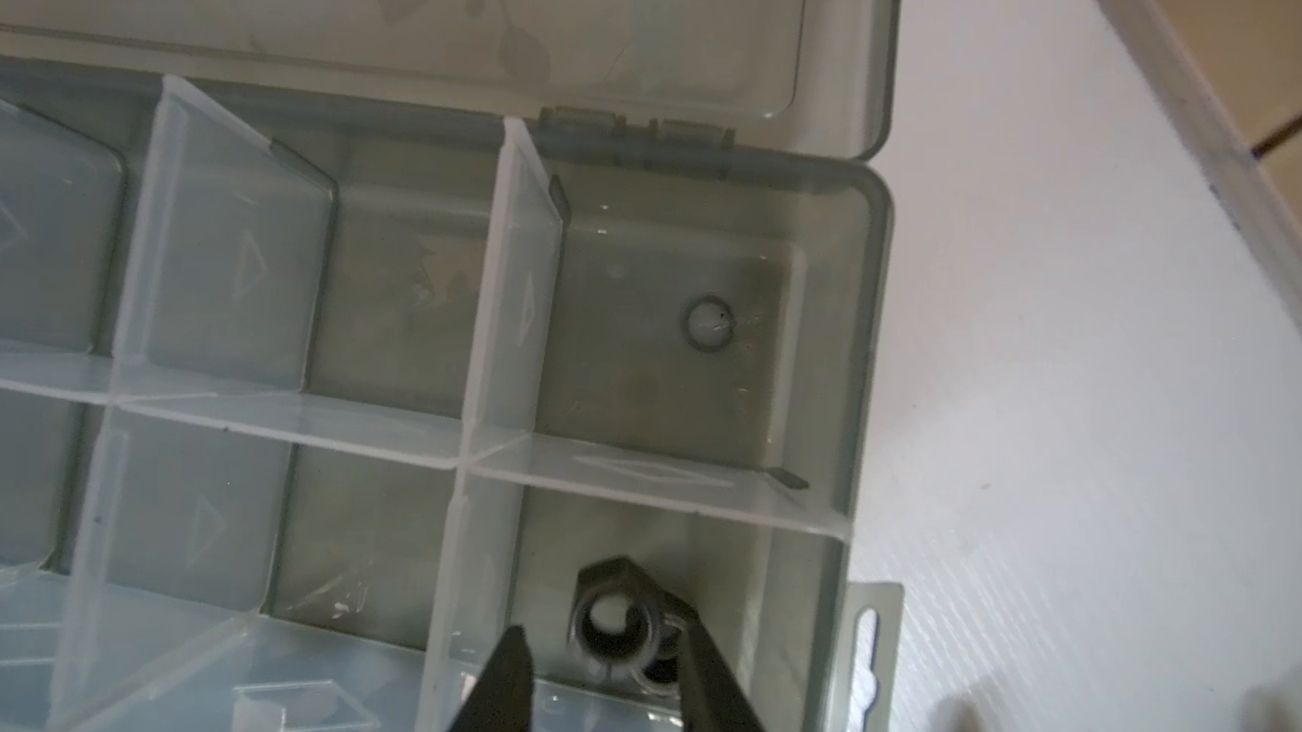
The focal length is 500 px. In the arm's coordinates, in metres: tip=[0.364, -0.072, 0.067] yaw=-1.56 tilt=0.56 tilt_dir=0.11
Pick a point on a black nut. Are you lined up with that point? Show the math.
Black nut: at (618, 605)
Where the gripper would land: (610, 579)
Gap right in the picture ≈ 0.002 m
Gap up in the picture ≈ -0.007 m
Picture right, in the arm's axes = (cos(yaw), sin(yaw)) = (cos(-1.56), sin(-1.56)) = (0.011, -1.000)
Picture up, in the arm's axes = (-sin(yaw), cos(yaw)) = (1.000, 0.011)
Move = gap right × picture right + gap up × picture up = 0.002 × (0.011, -1.000) + (-0.007) × (1.000, 0.011) = (-0.007, -0.002) m
Target = tip + move = (0.364, -0.072) + (-0.007, -0.002) = (0.357, -0.074) m
Length of the move = √((-0.007)² + (-0.002)²) = 0.007 m
Lined up (within 0.02 m)? 0.007 < 0.02, so yes
